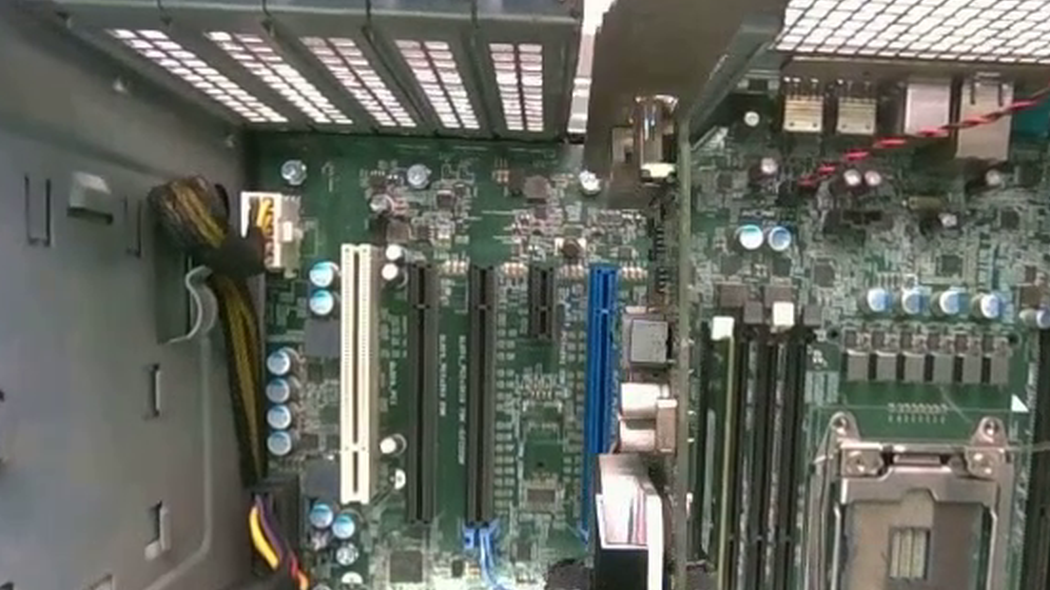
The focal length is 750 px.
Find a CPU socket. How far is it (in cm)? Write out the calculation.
Location: (906, 531)
Endpoints: (806, 540), (1007, 549)
Span in the image = √((1007 − 806)² + (549 − 540)²) = 201 px
Actual span ≈ 7.6 cm
Distance from the camera = focal length × actual span ÷ span in the image = 750 × 7.6 ÷ 201 = 28.4 cm
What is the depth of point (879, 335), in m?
0.264
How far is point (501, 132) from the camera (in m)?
0.243
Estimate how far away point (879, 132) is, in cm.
24.9
